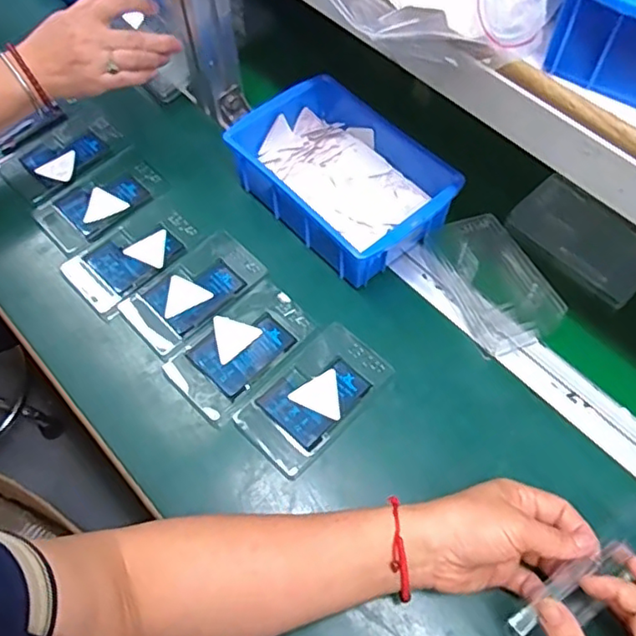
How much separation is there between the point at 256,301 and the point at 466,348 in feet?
0.63

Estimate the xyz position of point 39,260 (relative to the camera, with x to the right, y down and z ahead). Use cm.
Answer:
(-27.3, -5.6, 58.2)

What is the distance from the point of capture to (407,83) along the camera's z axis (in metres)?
0.91

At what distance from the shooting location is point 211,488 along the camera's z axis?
18.84 inches

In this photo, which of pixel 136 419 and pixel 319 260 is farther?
pixel 319 260

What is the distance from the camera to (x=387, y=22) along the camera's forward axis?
1.216 feet

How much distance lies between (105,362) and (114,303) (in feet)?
0.20

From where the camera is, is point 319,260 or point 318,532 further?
point 319,260

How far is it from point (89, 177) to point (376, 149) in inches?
11.87

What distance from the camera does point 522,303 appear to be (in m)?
0.54

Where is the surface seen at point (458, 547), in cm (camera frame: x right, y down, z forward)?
(9.0, 14.8, 38.1)

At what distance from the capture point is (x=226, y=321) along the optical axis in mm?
537

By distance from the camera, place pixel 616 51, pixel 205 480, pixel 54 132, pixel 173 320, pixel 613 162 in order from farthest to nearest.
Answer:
pixel 54 132
pixel 173 320
pixel 205 480
pixel 613 162
pixel 616 51

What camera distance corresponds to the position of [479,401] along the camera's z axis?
0.51 meters

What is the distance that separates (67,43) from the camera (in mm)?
560

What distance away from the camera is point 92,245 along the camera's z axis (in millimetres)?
584

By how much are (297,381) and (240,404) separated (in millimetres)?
53

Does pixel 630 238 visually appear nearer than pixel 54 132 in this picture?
Yes

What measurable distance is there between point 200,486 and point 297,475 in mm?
79

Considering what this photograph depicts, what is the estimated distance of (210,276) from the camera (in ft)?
1.84

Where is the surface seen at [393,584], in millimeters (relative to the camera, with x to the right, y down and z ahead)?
(49, 175, 389)

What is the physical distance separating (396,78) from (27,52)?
0.52m

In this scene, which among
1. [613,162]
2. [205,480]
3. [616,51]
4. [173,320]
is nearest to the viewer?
[616,51]
